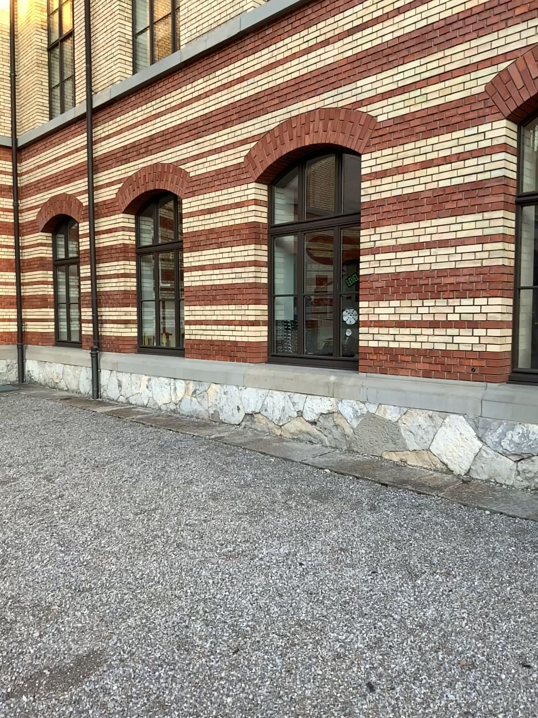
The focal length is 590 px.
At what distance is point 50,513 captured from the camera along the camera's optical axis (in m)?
4.51

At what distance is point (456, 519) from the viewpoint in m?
4.47

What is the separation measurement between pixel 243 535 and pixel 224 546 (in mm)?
230

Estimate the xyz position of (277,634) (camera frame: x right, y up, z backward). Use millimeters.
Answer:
(47, -1382, -2906)

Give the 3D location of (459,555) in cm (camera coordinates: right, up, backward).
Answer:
(123, -131, -382)

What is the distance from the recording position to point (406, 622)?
118 inches

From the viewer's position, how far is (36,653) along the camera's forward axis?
9.03 ft

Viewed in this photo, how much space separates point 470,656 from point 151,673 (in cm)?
145

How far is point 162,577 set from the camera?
139 inches

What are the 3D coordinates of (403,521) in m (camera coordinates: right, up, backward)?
(1.01, -1.27, -4.43)

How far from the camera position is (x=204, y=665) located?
266 centimetres

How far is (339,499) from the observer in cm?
495

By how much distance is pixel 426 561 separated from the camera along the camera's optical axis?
373 centimetres

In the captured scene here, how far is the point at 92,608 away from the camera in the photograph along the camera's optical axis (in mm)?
3164
